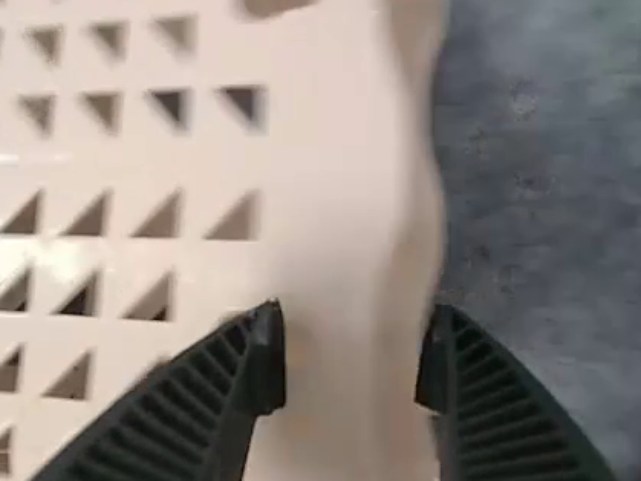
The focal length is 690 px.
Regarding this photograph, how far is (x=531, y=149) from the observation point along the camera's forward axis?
19.4 cm

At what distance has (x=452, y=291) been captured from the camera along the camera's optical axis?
193mm

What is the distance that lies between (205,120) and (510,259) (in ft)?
0.30

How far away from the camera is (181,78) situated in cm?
16.6

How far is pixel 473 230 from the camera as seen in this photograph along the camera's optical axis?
0.20 meters

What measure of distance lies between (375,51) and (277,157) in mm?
32

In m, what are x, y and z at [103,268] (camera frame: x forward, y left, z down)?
(0.164, 0.051, 0.007)

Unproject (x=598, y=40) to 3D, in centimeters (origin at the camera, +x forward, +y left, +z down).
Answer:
(19.4, -7.9, -5.7)

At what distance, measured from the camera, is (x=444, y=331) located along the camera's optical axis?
4.83 inches

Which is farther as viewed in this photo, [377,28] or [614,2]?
[614,2]

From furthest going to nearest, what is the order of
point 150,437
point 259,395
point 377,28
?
point 377,28, point 259,395, point 150,437

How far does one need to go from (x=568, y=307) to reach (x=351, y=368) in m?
0.07

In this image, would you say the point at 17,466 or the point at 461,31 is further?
the point at 461,31

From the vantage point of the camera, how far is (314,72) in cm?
15.5

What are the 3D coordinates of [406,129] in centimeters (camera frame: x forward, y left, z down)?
(14.8, -1.8, -2.4)

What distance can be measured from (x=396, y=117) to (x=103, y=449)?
89 mm

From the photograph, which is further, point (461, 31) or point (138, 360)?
point (461, 31)

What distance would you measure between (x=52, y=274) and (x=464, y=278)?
0.353 ft

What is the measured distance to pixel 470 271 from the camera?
0.19 metres

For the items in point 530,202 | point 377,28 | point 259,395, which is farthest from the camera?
point 530,202

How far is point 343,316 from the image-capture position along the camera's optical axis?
14.6 centimetres

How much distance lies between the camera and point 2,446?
0.549ft

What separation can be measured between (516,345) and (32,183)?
0.13 metres
